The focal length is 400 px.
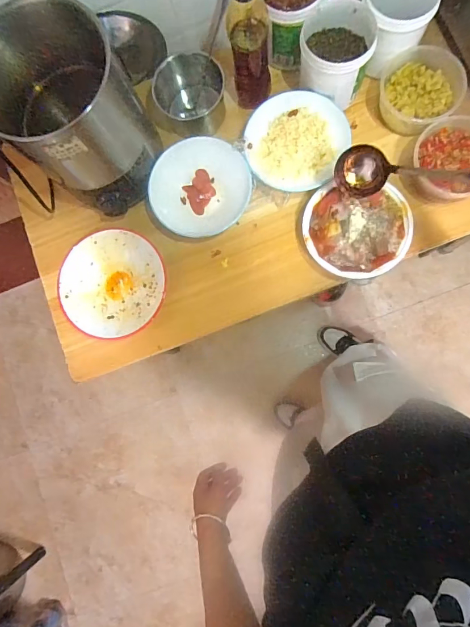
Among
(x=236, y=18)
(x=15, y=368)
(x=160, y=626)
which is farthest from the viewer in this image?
(x=15, y=368)

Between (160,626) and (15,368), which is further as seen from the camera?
(15,368)

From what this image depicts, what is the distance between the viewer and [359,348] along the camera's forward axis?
44.42 inches

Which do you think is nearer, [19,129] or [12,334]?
[19,129]

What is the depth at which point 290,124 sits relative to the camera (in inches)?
26.46

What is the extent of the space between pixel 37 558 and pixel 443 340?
1.60 metres

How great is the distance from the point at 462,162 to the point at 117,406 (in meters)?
1.25

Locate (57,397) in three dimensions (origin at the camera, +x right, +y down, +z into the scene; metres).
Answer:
(-0.639, 0.302, 1.429)

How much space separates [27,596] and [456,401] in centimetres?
158.0

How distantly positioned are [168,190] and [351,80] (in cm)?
34.4

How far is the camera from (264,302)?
2.269 ft

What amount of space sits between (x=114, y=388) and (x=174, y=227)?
0.92 meters

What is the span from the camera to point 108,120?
58.4 cm

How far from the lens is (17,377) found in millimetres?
1535

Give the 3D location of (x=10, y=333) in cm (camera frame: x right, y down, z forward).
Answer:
(-87.8, 7.7, 155.2)

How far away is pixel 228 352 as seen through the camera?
1412mm

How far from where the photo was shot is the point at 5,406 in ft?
5.04

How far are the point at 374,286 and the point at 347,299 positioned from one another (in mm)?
101

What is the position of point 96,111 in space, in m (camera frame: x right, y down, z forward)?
(-0.199, -0.289, 0.568)

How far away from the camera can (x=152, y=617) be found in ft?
4.37

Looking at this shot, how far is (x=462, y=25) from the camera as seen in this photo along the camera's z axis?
2.099 ft

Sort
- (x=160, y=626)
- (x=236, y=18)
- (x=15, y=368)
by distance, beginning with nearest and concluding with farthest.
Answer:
(x=236, y=18) → (x=160, y=626) → (x=15, y=368)

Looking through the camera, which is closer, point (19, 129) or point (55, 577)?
point (19, 129)
